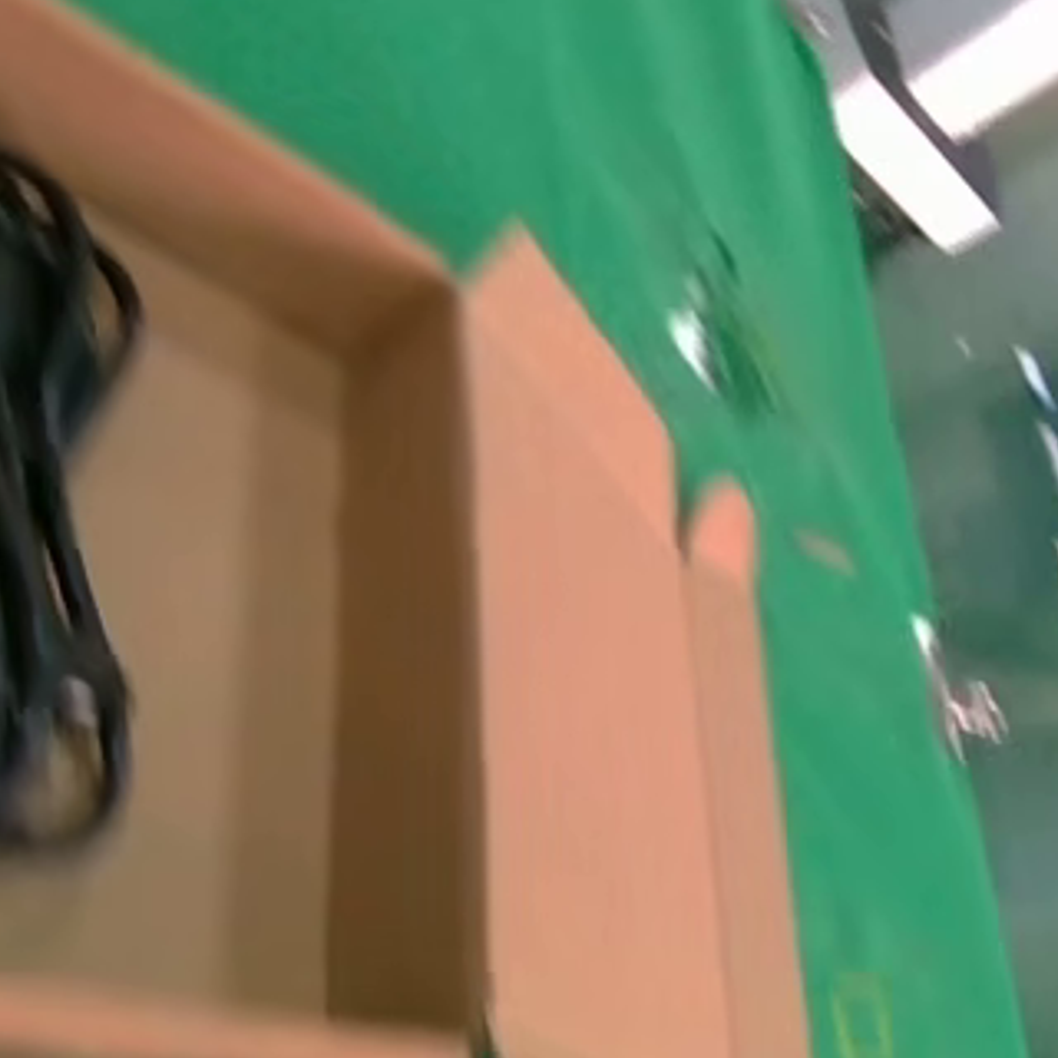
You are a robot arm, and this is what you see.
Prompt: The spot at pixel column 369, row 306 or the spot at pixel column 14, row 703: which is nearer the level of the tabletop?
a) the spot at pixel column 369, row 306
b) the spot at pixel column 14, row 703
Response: a

